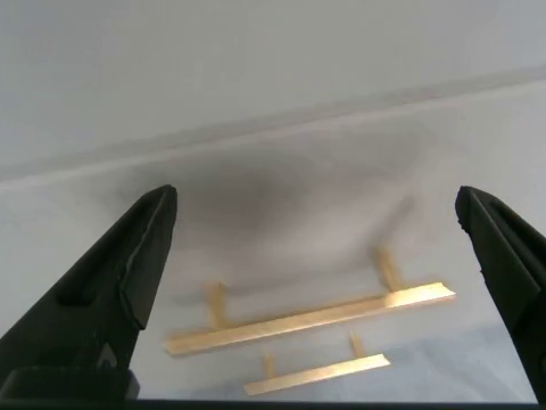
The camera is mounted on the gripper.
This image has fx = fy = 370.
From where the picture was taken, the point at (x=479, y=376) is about 555 mm away.
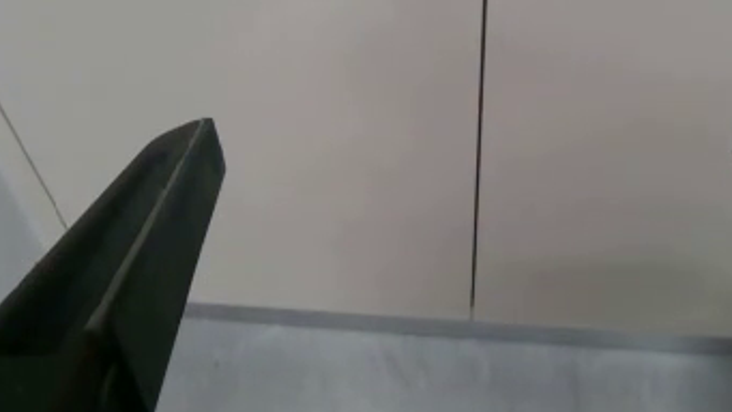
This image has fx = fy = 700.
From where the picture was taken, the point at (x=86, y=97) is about 581 mm away.
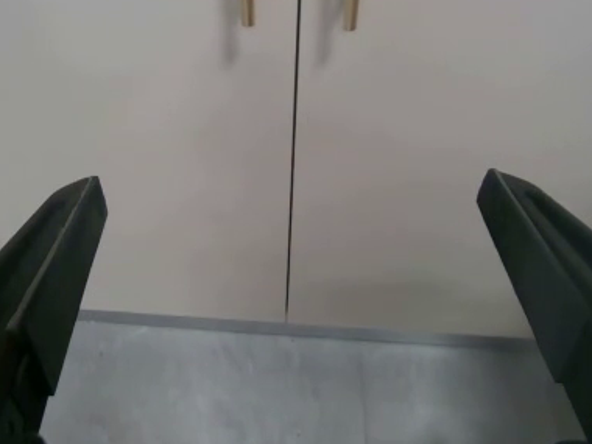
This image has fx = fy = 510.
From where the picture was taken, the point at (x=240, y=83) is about 473 mm away.
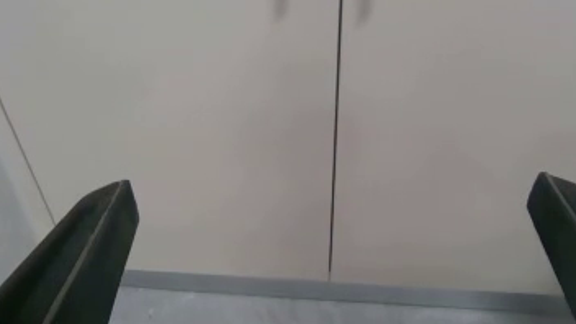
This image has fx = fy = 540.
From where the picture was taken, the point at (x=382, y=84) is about 602 mm away.
